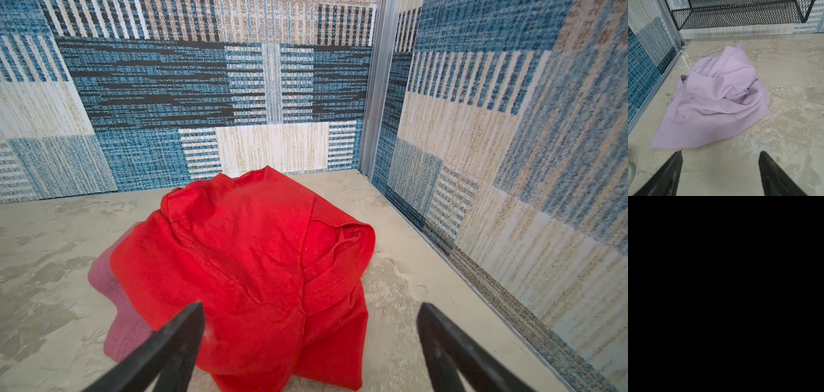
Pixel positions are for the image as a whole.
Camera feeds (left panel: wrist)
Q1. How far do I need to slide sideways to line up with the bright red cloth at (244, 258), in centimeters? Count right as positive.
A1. -6.8

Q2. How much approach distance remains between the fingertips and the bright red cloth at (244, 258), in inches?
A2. 4.8

